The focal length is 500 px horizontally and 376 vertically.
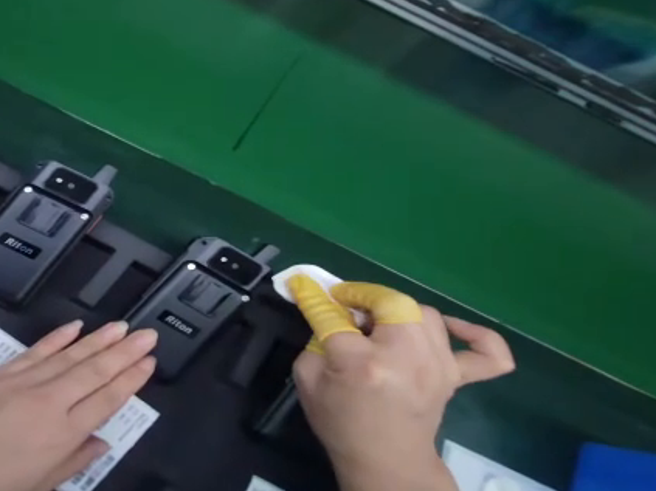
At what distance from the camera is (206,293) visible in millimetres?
324

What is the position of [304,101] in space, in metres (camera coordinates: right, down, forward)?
(-0.018, -0.189, 0.525)

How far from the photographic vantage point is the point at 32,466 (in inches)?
8.84

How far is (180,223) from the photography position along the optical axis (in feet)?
1.260

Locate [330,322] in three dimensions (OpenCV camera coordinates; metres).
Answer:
(-0.002, 0.054, 0.307)

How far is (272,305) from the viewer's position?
36.8cm

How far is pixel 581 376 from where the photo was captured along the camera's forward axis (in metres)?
0.584

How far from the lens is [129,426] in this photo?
317 millimetres

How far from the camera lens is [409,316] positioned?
0.304 meters

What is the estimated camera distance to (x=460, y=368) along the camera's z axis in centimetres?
32.1

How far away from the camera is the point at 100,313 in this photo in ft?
1.036
